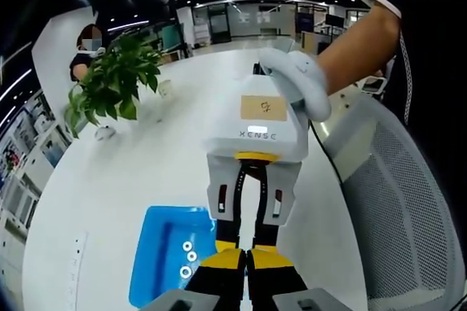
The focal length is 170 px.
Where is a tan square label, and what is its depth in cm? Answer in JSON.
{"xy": [256, 107], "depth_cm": 9.1}
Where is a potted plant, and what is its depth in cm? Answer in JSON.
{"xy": [129, 63], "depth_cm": 34.6}
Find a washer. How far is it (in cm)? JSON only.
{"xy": [186, 272], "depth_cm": 22.3}
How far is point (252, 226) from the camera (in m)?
0.27
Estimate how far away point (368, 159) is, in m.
0.28
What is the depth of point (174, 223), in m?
0.28
